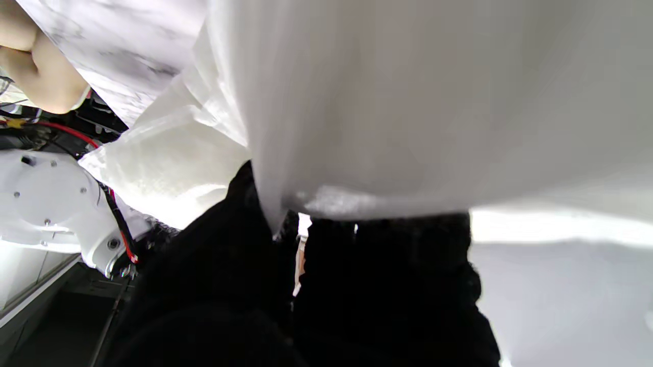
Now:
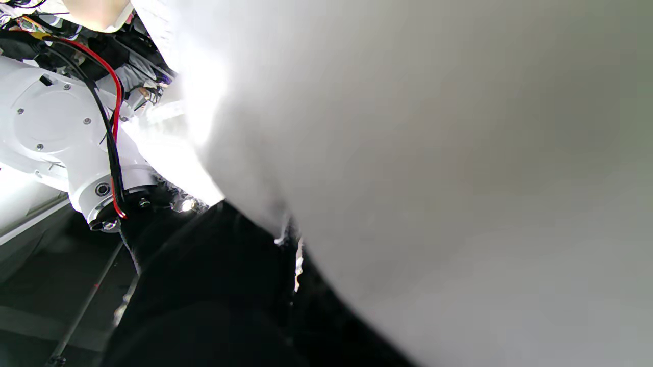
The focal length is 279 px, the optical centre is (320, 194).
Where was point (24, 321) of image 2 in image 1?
out of view
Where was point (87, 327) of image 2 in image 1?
out of view
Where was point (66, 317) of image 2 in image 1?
out of view
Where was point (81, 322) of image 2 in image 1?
out of view
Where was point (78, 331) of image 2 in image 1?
out of view
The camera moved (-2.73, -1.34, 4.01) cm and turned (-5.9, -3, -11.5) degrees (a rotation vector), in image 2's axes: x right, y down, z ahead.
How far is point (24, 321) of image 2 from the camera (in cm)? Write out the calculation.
Match in image 1: out of view, so can't triangulate
Depth ≈ 282.0 cm
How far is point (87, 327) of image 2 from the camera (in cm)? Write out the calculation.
Match in image 1: out of view, so can't triangulate
Depth ≈ 309.4 cm
